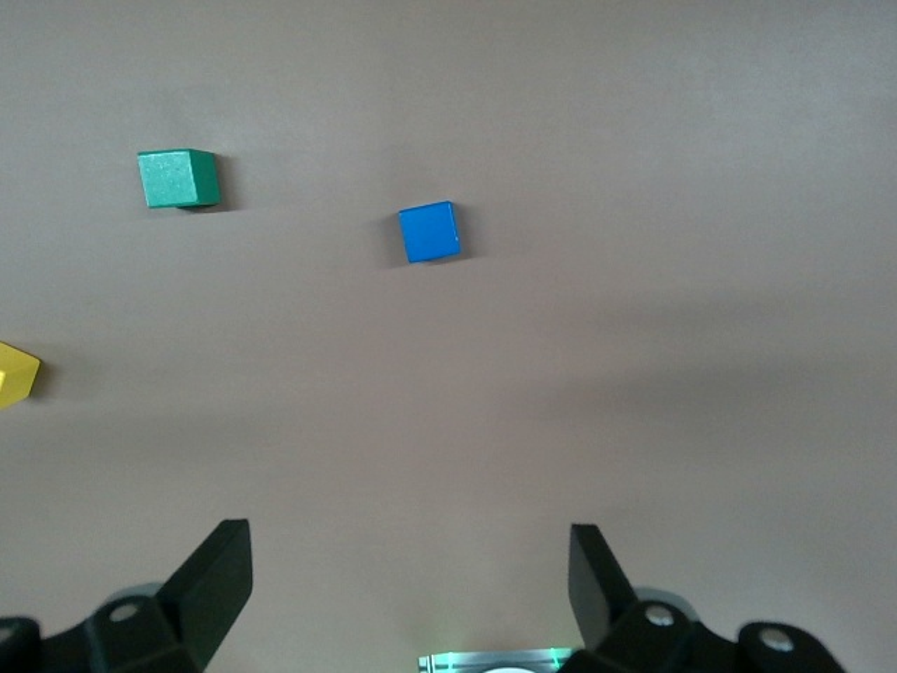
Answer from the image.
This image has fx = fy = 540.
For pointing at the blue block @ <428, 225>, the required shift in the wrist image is up.
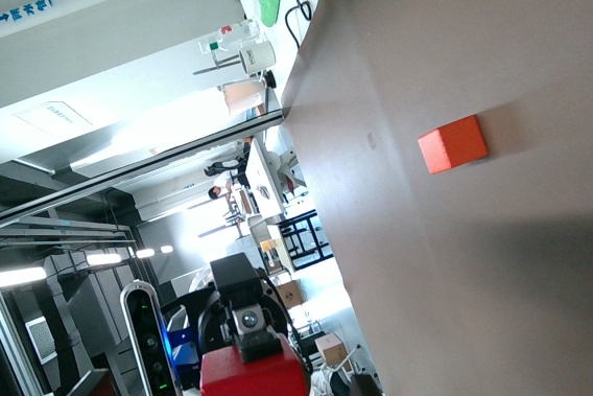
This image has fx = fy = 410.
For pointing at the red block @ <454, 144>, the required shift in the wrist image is up.
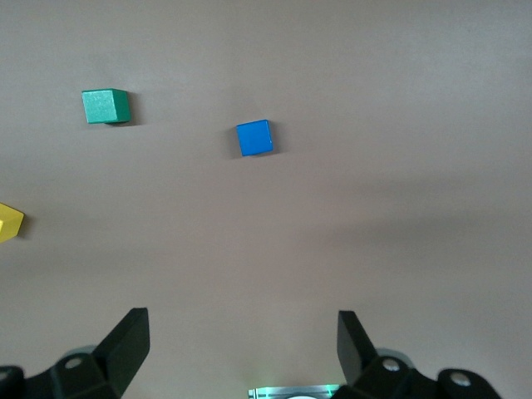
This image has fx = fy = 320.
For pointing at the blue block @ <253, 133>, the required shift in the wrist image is up.
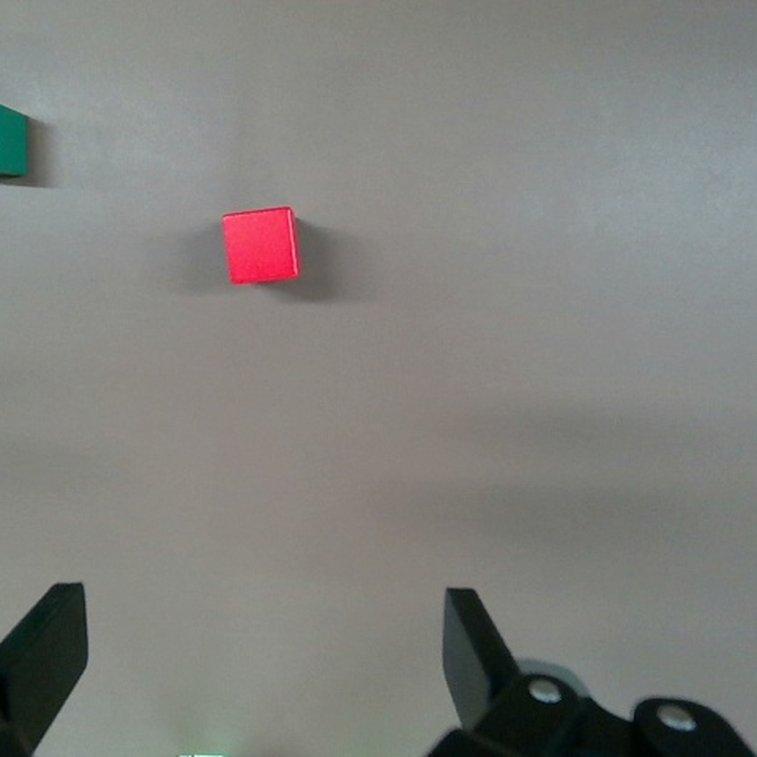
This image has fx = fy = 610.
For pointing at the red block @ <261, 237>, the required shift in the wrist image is up.
